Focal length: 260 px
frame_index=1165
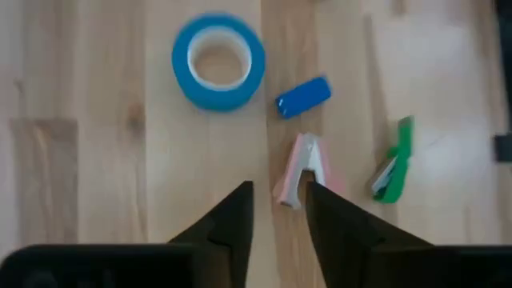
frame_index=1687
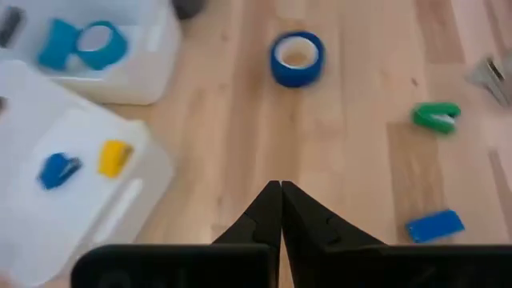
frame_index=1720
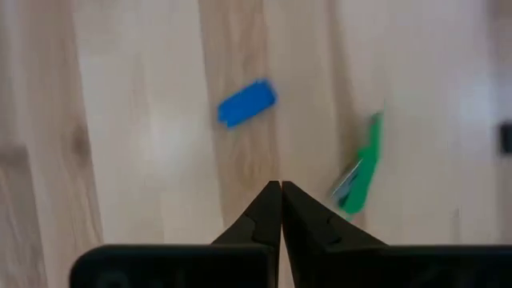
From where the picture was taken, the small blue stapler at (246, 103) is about sixteen centimetres away.
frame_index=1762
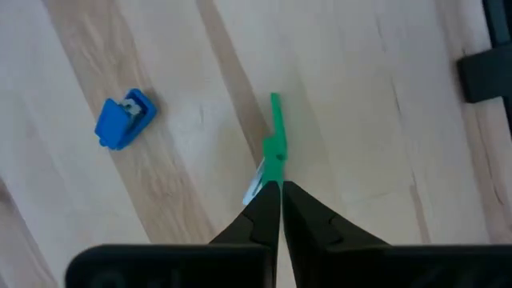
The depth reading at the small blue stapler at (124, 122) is fourteen centimetres.
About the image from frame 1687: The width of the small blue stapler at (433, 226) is two centimetres.
